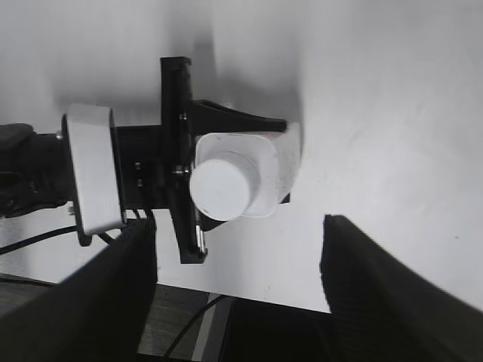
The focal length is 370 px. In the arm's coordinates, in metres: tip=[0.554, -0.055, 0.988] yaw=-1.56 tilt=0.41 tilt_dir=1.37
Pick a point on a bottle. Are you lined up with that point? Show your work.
Bottle: at (272, 161)
Going straight down, the gripper lands at: (334, 119)
Offset right in the image ≈ -0.022 m
Offset up in the image ≈ -0.009 m
Image right, in the arm's axes = (cos(yaw), sin(yaw)) = (cos(-1.56), sin(-1.56)) = (0.011, -1.000)
Image up, in the arm's axes = (-sin(yaw), cos(yaw)) = (1.000, 0.011)
Move = offset right × image right + offset up × image up = -0.022 × (0.011, -1.000) + (-0.009) × (1.000, 0.011) = (-0.009, 0.022) m
Target = tip + move = (0.554, -0.055) + (-0.009, 0.022) = (0.545, -0.033) m
Length of the move = √((-0.009)² + 0.022²) = 0.024 m
Lined up (within 0.02 m)? 0.024 ≥ 0.02, so no
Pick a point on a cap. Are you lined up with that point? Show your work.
Cap: at (220, 187)
Going straight down, the gripper lands at: (334, 119)
Offset right in the image ≈ -0.043 m
Offset up in the image ≈ -0.018 m
Image right, in the arm's axes = (cos(yaw), sin(yaw)) = (cos(-1.56), sin(-1.56)) = (0.011, -1.000)
Image up, in the arm's axes = (-sin(yaw), cos(yaw)) = (1.000, 0.011)
Move = offset right × image right + offset up × image up = -0.043 × (0.011, -1.000) + (-0.018) × (1.000, 0.011) = (-0.018, 0.043) m
Target = tip + move = (0.554, -0.055) + (-0.018, 0.043) = (0.536, -0.012) m
Length of the move = √((-0.018)² + 0.043²) = 0.047 m
Lined up (within 0.02 m)? 0.047 ≥ 0.02, so no
